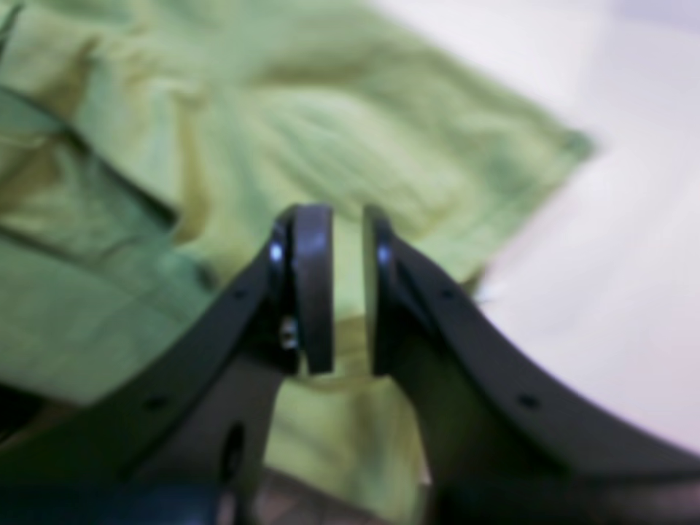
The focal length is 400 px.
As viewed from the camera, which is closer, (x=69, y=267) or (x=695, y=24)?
(x=69, y=267)

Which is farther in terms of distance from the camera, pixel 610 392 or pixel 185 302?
pixel 610 392

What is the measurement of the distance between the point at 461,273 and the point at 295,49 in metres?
0.129

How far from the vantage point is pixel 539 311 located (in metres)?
0.226

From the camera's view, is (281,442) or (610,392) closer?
(281,442)

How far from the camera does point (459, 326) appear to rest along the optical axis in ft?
0.242

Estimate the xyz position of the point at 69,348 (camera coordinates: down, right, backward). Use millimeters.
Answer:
(33, -108, -152)

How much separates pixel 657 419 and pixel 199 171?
0.323 m

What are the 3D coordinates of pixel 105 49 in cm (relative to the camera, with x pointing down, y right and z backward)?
(-8.0, -9.2, -14.8)

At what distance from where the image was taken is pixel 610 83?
0.229 metres

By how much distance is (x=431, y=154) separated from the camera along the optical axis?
19.4 cm

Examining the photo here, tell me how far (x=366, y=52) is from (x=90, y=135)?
0.119m

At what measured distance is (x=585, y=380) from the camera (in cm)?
24.4

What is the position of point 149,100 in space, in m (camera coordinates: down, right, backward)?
(-0.063, -0.078, -0.154)

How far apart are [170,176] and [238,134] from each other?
0.109 feet

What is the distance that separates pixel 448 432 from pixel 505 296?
160 mm

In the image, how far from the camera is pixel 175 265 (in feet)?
0.527

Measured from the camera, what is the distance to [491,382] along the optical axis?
2.38 inches

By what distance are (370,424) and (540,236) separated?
0.136 meters

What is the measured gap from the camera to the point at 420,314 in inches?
3.19

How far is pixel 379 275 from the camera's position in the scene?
9.0 centimetres
